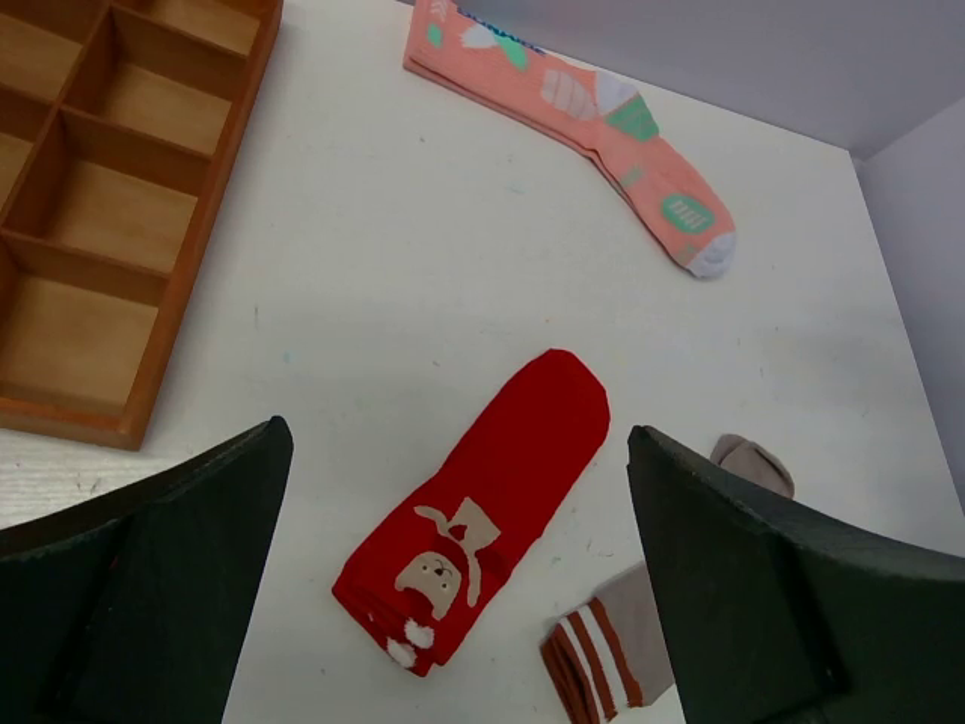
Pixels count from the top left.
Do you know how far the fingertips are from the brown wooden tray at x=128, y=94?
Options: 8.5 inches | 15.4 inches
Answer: 15.4 inches
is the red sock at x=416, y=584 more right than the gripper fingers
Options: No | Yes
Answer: No
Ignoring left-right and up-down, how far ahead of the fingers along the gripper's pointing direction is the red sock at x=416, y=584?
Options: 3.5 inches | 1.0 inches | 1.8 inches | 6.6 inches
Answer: 1.8 inches
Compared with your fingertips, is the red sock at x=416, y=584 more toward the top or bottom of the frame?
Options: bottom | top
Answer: bottom
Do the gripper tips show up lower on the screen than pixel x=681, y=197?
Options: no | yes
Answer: yes
